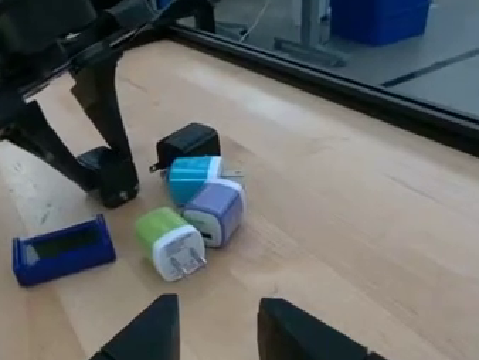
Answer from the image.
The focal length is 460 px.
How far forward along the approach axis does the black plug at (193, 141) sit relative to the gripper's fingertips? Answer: 248 millimeters
